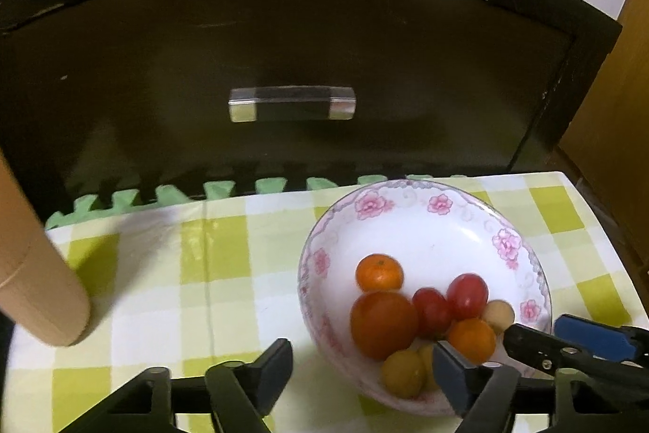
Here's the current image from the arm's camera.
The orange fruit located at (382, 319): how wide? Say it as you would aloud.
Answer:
four centimetres
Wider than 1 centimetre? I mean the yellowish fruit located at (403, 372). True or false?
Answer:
true
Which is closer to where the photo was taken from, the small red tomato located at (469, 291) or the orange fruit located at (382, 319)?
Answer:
the orange fruit
